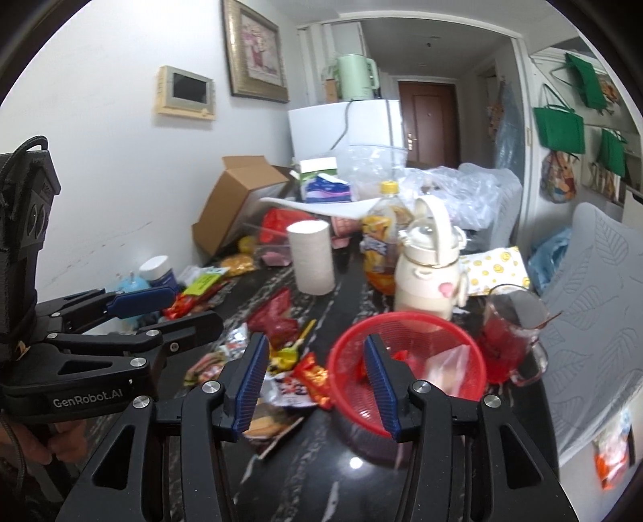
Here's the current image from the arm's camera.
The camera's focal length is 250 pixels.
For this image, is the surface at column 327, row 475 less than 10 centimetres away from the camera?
no
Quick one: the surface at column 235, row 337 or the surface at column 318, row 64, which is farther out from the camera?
the surface at column 318, row 64
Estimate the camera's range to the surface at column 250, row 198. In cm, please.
roughly 56.6 centimetres
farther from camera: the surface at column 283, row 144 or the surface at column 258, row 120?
the surface at column 283, row 144
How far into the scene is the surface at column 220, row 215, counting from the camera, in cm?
roughly 57.8 centimetres
